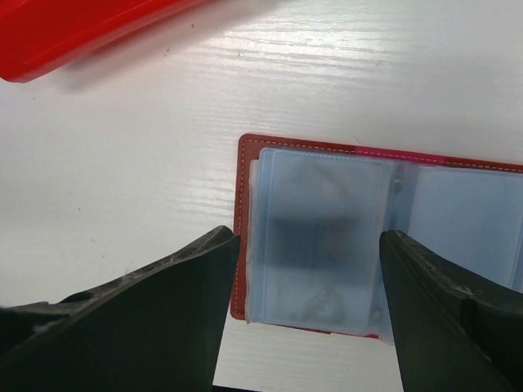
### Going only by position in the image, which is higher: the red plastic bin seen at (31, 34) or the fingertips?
the red plastic bin seen at (31, 34)

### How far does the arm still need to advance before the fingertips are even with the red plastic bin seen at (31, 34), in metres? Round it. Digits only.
0.06

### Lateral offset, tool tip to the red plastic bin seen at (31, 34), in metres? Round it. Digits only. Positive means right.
-0.11

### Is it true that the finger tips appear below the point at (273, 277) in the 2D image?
no

